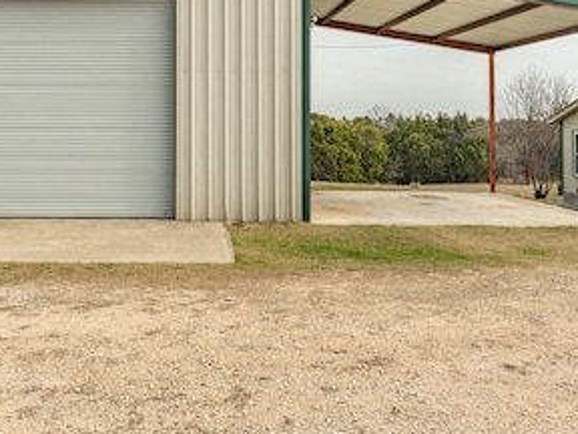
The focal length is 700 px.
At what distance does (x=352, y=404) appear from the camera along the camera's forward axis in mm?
3984

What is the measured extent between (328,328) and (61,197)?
7.24m

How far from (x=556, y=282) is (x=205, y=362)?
4.47m

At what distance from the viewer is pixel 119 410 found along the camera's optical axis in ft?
12.2

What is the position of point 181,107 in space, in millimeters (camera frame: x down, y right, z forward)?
(-1764, -1739, 11122)

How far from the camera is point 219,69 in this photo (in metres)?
11.1

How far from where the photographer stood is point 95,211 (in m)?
11.5

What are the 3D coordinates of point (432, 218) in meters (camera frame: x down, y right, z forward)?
(-0.02, 2.46, 12.82)

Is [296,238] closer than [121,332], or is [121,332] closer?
[121,332]

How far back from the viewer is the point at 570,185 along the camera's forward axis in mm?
22338

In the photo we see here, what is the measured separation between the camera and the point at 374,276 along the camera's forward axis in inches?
302

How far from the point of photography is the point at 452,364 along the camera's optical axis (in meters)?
4.77

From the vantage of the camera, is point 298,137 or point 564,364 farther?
point 298,137

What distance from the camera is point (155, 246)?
9005 mm

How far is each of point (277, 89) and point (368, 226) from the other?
258 centimetres

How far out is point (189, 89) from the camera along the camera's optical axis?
11125 millimetres

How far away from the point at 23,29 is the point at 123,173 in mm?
2934

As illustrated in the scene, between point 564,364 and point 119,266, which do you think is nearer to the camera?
point 564,364

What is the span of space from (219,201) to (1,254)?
13.1 ft

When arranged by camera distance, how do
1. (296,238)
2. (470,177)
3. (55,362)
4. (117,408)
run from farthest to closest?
(470,177)
(296,238)
(55,362)
(117,408)

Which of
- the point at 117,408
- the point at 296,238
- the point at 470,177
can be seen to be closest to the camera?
the point at 117,408

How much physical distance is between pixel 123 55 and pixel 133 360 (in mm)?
7785

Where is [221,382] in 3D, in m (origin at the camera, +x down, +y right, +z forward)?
(0.96, -0.41, 4.22)
